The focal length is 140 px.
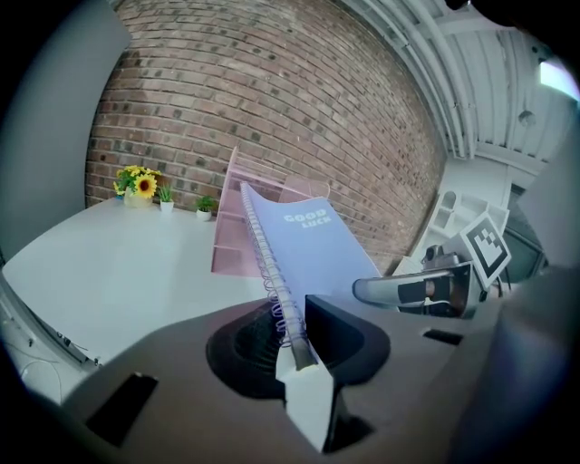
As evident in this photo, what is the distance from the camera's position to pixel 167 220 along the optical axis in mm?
395

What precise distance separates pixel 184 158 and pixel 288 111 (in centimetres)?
50.3

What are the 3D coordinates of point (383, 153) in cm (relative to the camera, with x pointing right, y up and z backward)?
(67.0, 56.0, -81.2)

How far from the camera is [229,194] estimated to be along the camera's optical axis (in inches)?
9.76

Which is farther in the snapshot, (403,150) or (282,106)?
(403,150)

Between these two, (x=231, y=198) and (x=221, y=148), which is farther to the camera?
(x=221, y=148)

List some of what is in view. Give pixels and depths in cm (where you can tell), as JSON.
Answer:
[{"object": "spiral binding", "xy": [276, 280]}, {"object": "notebook", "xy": [304, 249]}, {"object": "organizer", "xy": [231, 236], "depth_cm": 27.7}]

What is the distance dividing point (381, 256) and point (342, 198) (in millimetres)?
1048

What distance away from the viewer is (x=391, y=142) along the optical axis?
0.80 meters

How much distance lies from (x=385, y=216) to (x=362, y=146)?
2.275ft

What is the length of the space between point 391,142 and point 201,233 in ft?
4.31

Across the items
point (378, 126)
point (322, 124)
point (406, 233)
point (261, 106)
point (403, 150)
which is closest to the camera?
point (261, 106)

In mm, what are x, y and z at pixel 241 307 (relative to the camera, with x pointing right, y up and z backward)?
(-32, -50, -78)

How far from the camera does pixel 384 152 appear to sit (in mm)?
813

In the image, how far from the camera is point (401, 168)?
94.7 centimetres

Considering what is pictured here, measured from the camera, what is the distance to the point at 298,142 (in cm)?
59.7

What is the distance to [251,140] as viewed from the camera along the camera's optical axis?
1.715 ft

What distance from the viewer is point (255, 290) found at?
30.8 cm
